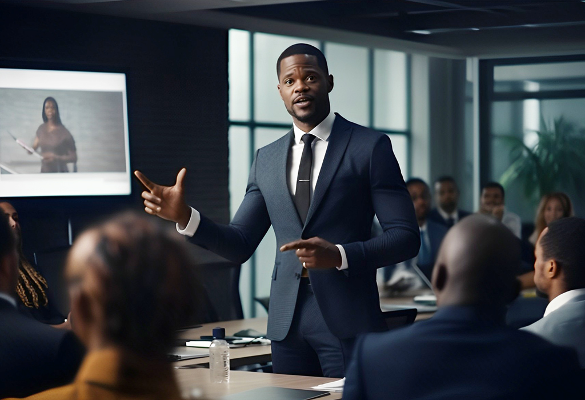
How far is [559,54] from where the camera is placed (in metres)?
10.9

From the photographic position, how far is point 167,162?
7.14m

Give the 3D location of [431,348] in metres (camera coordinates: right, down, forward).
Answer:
(0.26, 0.27, 1.59)

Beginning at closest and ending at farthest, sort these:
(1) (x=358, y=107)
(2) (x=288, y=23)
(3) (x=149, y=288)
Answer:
(3) (x=149, y=288) → (2) (x=288, y=23) → (1) (x=358, y=107)

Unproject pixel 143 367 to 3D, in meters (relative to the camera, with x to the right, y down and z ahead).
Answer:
(-0.18, 0.21, 1.06)

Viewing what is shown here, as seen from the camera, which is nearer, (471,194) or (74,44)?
(74,44)

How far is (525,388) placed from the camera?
5.18 feet

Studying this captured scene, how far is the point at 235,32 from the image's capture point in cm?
914

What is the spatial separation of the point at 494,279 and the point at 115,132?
5.00m

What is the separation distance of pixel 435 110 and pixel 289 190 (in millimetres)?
9749

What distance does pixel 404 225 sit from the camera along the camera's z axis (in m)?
2.70

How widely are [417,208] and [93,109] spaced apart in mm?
2670

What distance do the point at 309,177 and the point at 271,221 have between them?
230 millimetres

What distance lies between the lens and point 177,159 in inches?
285

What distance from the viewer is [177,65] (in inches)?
284

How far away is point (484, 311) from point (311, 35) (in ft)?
21.3

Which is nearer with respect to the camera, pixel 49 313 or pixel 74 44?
pixel 49 313

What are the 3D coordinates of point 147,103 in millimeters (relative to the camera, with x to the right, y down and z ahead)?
(-1176, -779, 6953)

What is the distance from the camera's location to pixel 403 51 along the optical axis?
393 inches

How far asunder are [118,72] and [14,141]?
0.93 metres

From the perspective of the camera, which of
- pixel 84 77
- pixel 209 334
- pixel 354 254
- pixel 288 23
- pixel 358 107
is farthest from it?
pixel 358 107

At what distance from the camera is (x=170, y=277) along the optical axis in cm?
106

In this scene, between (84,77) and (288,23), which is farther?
(288,23)
